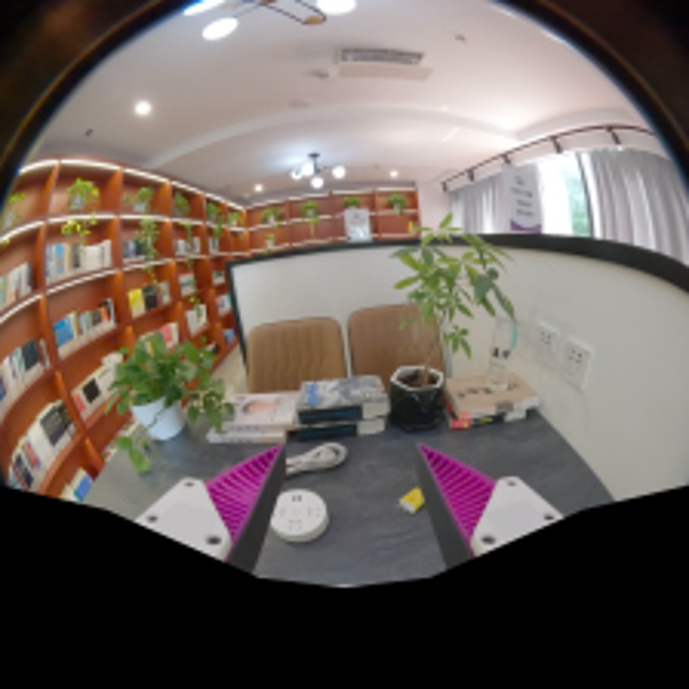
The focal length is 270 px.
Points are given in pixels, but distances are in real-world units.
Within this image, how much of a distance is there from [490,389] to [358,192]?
4.697 metres

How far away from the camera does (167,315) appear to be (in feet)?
7.803

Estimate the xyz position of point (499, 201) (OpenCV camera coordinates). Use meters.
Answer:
(1.947, -1.789, 2.610)

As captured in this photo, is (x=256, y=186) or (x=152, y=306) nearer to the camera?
(x=152, y=306)

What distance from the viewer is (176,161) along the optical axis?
165.4 cm

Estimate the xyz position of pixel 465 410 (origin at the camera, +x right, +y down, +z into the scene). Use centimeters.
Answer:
(27.5, 15.3, 55.7)

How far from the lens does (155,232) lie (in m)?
1.779

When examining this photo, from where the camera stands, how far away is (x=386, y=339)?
45.89 inches

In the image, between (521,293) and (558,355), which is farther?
(521,293)

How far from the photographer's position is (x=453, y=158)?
259.0 centimetres

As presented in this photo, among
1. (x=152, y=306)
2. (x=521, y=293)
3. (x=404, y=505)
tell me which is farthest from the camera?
(x=152, y=306)

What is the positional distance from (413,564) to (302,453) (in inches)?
13.78

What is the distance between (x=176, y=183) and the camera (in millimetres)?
2032

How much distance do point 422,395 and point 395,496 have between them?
0.223m

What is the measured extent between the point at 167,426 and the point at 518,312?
3.356 ft

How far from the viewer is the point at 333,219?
455.5 centimetres

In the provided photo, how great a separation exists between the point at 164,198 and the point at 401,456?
115.20 inches

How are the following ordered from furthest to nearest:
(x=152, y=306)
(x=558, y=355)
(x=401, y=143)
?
(x=401, y=143) → (x=152, y=306) → (x=558, y=355)

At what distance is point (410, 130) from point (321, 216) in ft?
9.444

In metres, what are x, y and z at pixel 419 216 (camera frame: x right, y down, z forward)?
(1.360, -2.310, 4.392)

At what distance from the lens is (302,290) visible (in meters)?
1.606

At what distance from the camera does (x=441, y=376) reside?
23.61 inches

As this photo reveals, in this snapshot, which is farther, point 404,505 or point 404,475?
point 404,475
